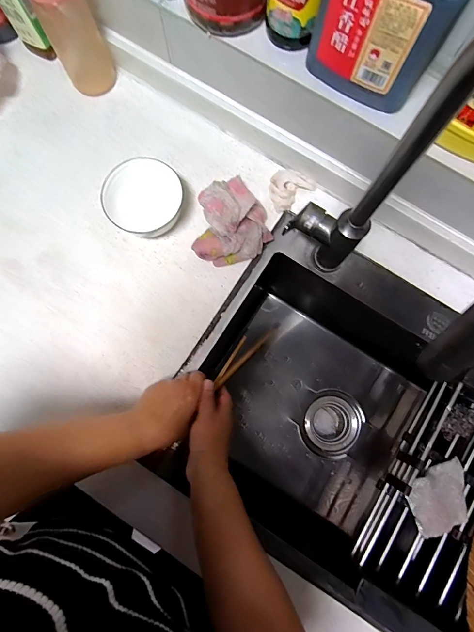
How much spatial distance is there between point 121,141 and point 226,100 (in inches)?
7.58

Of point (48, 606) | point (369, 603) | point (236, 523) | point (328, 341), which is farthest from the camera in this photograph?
point (328, 341)

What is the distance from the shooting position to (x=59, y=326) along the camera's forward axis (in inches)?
19.57

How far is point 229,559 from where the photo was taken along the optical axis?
0.326 meters

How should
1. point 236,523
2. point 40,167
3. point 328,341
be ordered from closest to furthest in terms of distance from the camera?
point 236,523
point 40,167
point 328,341

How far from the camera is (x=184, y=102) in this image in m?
0.595

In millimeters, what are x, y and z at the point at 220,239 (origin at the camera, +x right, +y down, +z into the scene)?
(-25, -114, 496)

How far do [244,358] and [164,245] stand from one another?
0.719ft

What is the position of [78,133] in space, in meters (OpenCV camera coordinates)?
(-0.279, -0.321, 0.583)

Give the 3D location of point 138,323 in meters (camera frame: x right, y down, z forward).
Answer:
(-0.150, 0.011, 0.507)

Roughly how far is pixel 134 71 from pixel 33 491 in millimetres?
662

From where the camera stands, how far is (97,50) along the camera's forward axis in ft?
1.794

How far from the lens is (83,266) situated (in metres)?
0.522

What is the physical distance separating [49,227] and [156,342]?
0.266 meters

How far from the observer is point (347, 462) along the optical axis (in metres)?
0.800

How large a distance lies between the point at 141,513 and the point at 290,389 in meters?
0.357

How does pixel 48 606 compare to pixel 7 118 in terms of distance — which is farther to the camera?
pixel 7 118

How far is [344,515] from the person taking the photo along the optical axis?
76.4cm

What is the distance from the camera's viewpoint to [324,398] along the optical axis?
696 mm

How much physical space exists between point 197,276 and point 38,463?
0.316 m

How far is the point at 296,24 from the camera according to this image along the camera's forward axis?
1.323 feet

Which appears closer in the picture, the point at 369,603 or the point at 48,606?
the point at 48,606

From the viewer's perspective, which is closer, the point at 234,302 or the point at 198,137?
the point at 234,302
